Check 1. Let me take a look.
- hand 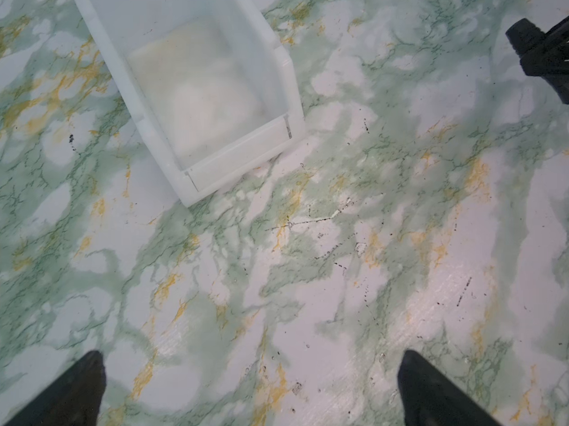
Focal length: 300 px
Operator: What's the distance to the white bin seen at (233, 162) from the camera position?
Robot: ~24.7cm
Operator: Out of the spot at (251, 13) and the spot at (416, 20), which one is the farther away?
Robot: The spot at (416, 20)
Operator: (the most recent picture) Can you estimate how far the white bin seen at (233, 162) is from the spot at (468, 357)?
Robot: ~25.1cm
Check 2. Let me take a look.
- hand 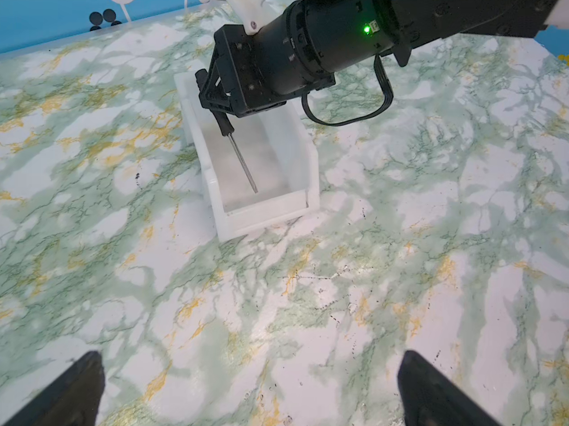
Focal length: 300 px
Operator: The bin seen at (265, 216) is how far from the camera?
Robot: ~33.5cm
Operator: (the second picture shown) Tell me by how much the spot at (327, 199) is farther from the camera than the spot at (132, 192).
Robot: ~5.5cm
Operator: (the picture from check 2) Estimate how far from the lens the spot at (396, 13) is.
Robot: ~17.6cm
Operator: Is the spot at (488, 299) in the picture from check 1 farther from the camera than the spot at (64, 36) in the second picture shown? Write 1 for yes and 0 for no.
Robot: 0
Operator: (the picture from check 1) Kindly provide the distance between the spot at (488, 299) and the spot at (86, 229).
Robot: ~36.3cm
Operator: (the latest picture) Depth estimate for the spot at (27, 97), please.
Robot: ~36.3cm
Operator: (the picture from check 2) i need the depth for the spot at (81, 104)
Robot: ~37.6cm
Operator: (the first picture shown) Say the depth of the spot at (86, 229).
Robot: ~25.5cm
